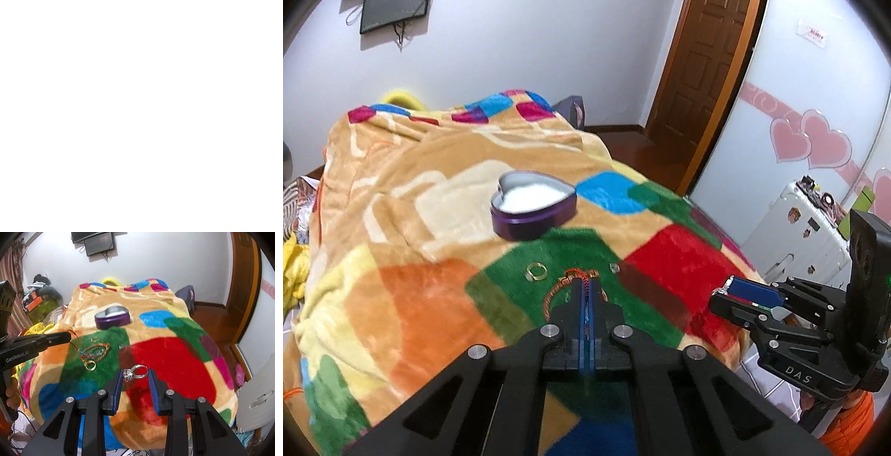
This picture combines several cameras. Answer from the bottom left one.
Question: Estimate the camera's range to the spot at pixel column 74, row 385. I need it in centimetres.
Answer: Around 15.0 centimetres.

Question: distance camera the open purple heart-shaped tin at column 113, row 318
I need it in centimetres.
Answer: About 26.2 centimetres from the camera.

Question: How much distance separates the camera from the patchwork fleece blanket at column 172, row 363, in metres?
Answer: Estimated at 0.173 metres.

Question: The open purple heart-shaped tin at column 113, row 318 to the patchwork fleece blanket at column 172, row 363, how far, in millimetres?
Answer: Just about 179 millimetres.

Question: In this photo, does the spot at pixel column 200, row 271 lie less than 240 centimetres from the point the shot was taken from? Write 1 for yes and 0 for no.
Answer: 1

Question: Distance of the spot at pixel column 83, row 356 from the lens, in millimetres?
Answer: About 208 millimetres.

